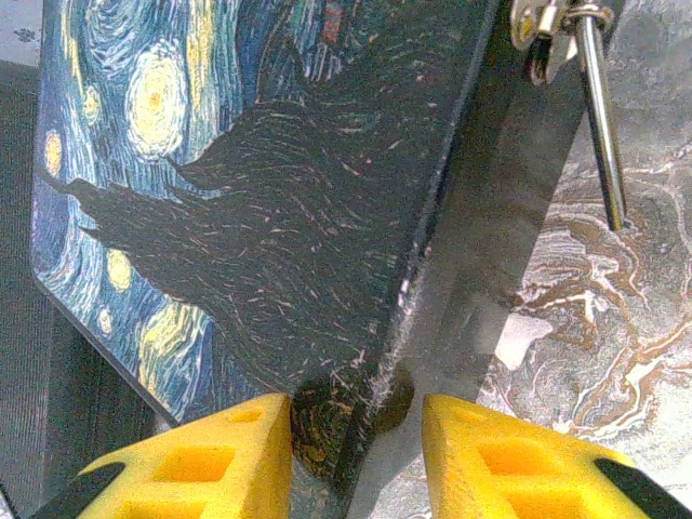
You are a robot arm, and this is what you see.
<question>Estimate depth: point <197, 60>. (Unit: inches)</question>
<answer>That's 4.1 in.</answer>
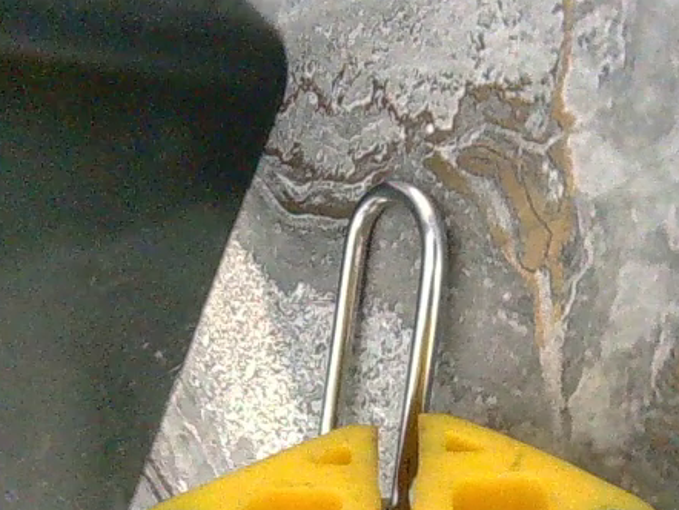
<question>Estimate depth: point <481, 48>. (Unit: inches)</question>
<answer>That's 3.4 in.</answer>
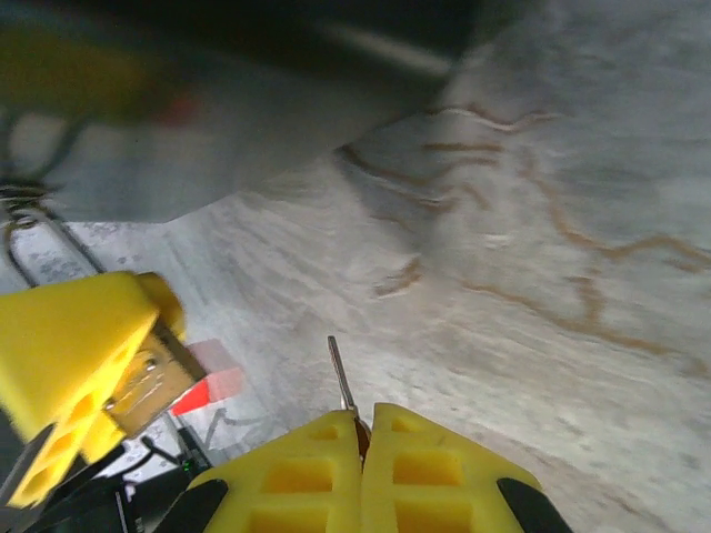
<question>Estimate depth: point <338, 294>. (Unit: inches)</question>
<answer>That's 5.8 in.</answer>
